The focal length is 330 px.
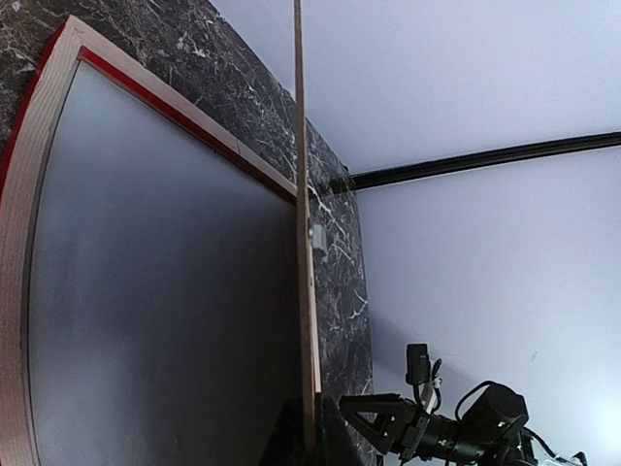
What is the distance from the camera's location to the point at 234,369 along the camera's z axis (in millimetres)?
250

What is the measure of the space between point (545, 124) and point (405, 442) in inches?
28.89

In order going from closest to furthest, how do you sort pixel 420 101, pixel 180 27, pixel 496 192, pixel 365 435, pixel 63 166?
pixel 63 166 → pixel 180 27 → pixel 365 435 → pixel 420 101 → pixel 496 192

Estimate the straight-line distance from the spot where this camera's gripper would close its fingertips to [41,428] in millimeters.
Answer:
120

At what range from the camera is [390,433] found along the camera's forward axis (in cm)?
33.3

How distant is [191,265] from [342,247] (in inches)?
16.08

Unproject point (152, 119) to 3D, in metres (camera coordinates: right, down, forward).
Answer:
(-0.104, -0.079, 0.206)

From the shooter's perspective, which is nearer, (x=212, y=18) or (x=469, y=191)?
(x=212, y=18)

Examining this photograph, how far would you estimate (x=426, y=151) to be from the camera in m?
0.755

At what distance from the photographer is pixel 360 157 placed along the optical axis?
0.770m

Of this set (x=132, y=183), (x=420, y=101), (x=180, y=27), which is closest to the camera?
(x=132, y=183)

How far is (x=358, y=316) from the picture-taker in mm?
646

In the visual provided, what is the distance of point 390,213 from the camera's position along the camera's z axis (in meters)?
0.848

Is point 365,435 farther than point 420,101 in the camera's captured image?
No

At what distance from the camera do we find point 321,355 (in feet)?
1.413

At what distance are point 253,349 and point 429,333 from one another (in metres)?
0.584

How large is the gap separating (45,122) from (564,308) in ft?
3.062

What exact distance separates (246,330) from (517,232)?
72.5 cm

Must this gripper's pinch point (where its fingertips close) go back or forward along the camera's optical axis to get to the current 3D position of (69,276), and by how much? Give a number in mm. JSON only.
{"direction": "forward", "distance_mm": 41}

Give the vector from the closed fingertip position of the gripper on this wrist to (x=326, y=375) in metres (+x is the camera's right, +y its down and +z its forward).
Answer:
(0.032, 0.143, 0.345)

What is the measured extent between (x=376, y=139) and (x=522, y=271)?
0.474 metres

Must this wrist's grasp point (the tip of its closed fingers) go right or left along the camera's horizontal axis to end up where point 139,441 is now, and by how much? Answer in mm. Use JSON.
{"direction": "left", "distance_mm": 92}

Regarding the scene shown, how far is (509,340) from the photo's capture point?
65.5 cm

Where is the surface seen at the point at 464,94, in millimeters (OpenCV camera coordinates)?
(302, -259, 532)

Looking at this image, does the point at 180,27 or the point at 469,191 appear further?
the point at 469,191

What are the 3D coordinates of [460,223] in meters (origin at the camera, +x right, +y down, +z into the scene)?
(0.397, -0.026, 0.770)

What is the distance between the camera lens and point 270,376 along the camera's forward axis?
304 millimetres
